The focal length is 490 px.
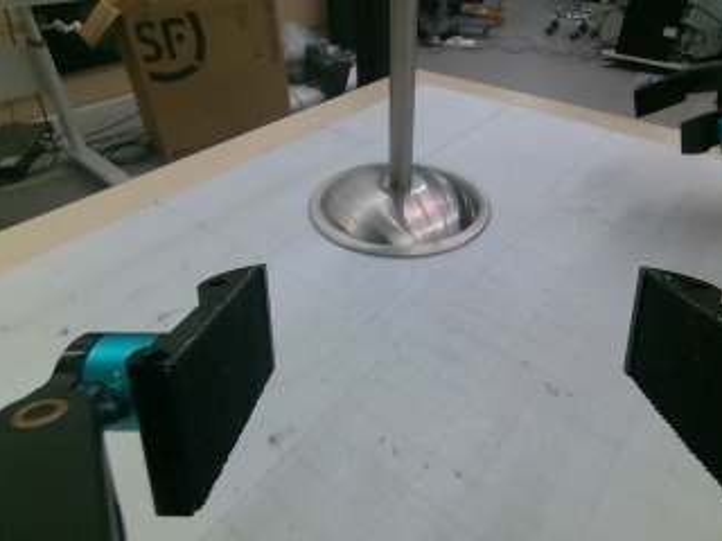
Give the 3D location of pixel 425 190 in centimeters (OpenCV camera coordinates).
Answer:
(5.5, -6.7, 40.8)

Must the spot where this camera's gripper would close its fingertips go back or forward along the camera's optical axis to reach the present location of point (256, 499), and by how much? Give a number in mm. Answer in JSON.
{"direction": "forward", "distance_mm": 104}

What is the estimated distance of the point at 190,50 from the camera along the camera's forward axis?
172.2cm

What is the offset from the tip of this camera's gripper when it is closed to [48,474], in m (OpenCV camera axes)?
(-0.051, 0.013, -0.060)

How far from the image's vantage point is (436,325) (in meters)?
0.296

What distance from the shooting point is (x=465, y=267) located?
0.340m

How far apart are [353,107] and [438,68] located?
2626 mm

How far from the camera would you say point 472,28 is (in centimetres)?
364.0

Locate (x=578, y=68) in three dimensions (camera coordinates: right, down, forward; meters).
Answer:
(1.375, -1.276, 2.972)

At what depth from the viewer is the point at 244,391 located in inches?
3.59

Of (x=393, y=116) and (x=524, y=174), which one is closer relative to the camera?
(x=393, y=116)

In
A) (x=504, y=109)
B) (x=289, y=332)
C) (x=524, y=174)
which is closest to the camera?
(x=289, y=332)

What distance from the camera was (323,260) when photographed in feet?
1.152

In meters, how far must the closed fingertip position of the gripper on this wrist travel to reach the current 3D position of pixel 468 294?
0.211

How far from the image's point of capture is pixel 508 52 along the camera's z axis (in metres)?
3.249

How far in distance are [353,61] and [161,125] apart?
1022mm

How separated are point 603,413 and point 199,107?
1.876 metres

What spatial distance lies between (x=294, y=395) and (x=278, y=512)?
61 mm

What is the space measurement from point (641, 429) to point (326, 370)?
165 mm

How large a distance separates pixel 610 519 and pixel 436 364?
0.111m

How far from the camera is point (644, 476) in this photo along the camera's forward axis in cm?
21.4

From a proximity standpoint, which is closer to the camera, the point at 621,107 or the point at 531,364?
the point at 531,364

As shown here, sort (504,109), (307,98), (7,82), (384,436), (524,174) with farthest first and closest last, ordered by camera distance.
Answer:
(307,98) > (7,82) > (504,109) > (524,174) > (384,436)

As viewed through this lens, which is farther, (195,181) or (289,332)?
(195,181)

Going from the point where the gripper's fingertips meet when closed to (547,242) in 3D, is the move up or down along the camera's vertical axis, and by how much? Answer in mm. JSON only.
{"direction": "up", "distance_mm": 29}

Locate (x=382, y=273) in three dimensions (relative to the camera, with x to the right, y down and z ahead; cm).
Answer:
(1.5, 0.2, 33.7)

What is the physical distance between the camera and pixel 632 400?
0.246 m
